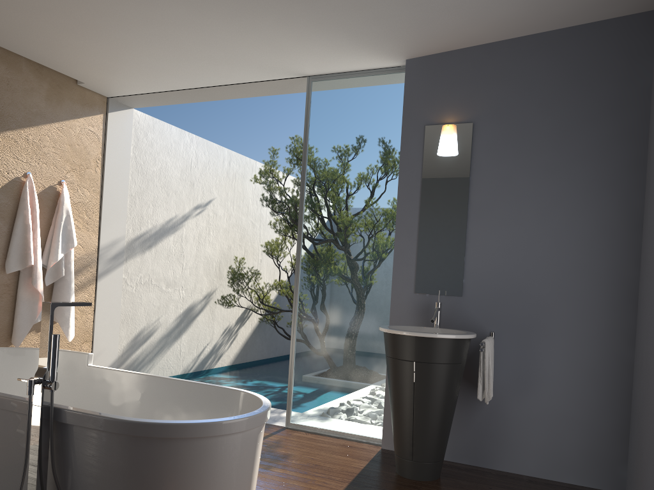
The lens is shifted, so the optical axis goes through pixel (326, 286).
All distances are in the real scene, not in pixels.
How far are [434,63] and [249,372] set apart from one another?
494 centimetres

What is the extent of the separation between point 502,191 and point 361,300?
4.49ft

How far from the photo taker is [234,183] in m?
7.89

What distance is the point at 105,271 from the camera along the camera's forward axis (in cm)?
586

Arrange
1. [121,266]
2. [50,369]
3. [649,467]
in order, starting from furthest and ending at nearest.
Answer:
[121,266]
[649,467]
[50,369]

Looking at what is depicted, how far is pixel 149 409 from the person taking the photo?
329cm

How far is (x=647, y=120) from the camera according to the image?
3.66 metres

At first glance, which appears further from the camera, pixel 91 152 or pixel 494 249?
pixel 91 152

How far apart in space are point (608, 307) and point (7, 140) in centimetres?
489

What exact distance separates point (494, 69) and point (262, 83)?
204 cm

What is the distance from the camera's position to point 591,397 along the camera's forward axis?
148 inches

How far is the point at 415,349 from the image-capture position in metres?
3.56

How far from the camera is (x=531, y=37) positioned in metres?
3.97

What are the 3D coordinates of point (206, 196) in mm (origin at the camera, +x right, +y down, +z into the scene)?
(-1562, -1166, 7331)

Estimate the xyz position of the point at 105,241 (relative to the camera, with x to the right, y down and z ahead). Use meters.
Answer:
(-2.28, -0.46, 5.83)

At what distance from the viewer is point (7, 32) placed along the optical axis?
429cm

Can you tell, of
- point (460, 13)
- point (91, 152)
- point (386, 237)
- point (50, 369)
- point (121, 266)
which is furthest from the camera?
point (121, 266)

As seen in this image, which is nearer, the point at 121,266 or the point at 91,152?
the point at 91,152

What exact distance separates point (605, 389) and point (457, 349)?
3.46 ft

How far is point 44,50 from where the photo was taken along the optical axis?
4606 millimetres

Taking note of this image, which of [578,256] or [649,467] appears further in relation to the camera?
[578,256]

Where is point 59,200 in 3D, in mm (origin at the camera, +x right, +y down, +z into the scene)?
(-2499, -804, 5282)

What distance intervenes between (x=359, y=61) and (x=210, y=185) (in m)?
3.49
